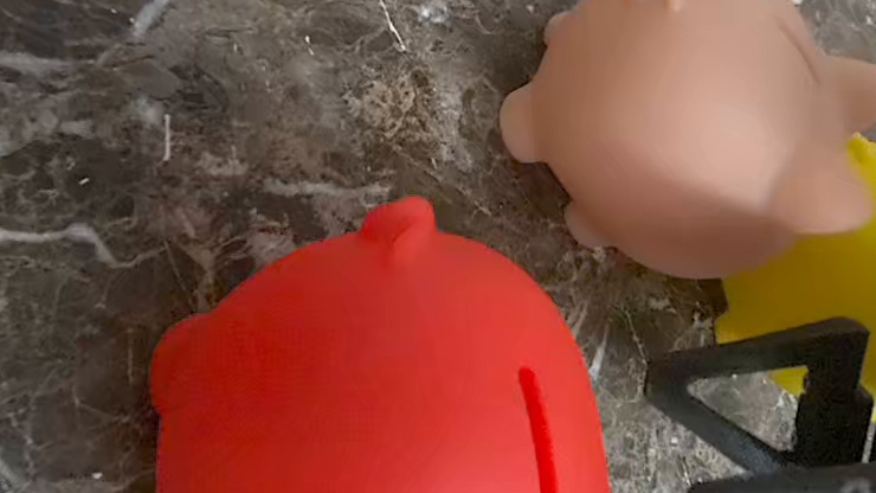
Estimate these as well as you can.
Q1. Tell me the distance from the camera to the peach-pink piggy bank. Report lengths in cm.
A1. 26.8

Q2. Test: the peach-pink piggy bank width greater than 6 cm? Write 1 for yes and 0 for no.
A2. 1

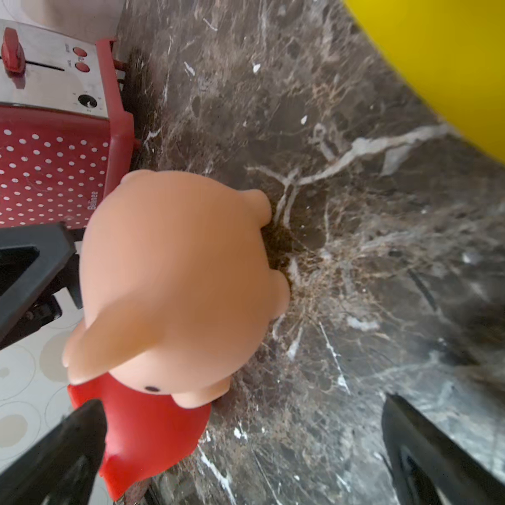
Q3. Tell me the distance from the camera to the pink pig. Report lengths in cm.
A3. 11.7

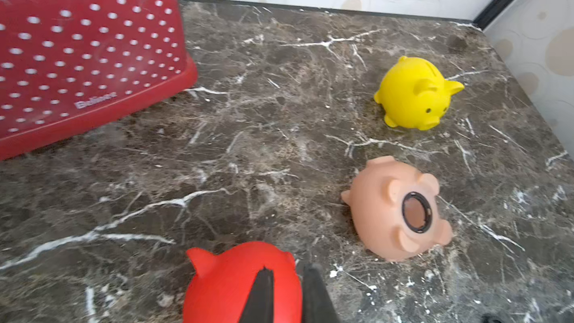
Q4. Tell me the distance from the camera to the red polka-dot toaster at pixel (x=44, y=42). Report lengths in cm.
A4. 25.0

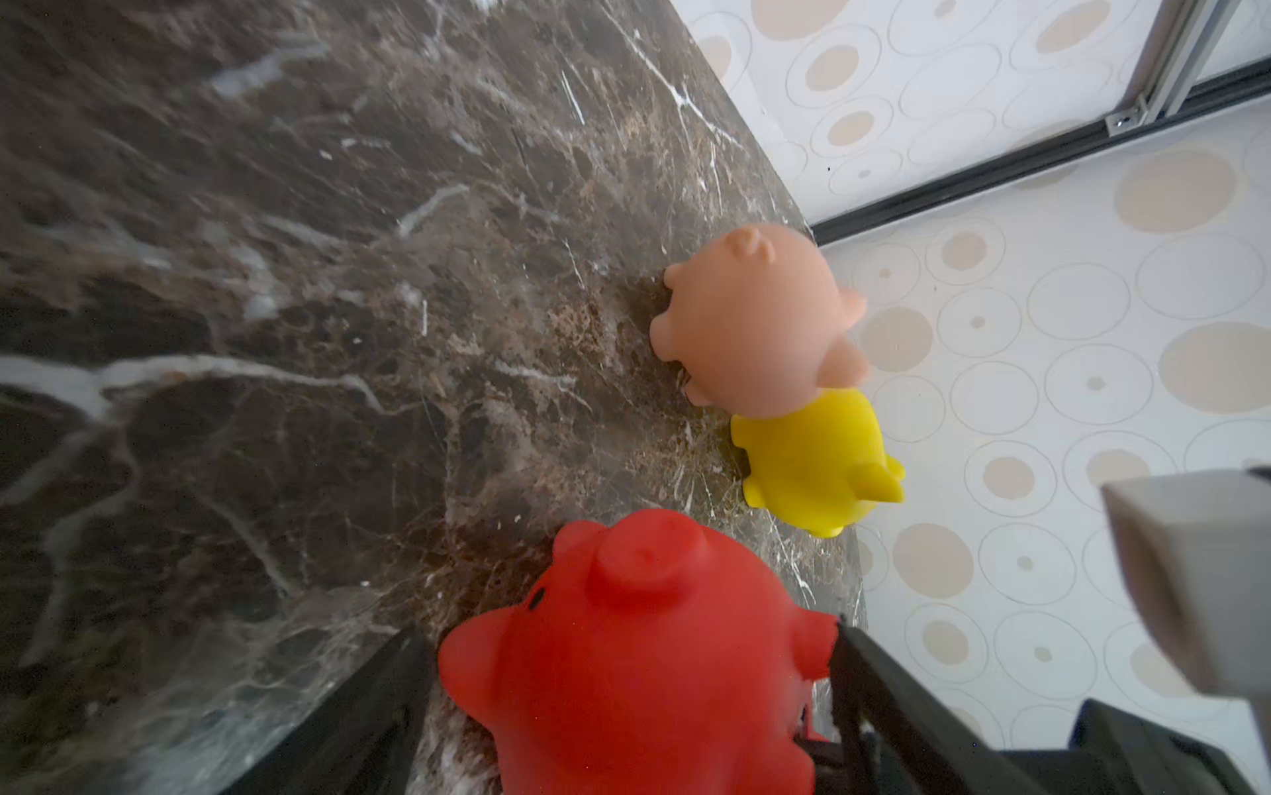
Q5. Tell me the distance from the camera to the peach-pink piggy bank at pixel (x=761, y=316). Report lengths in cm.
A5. 24.2

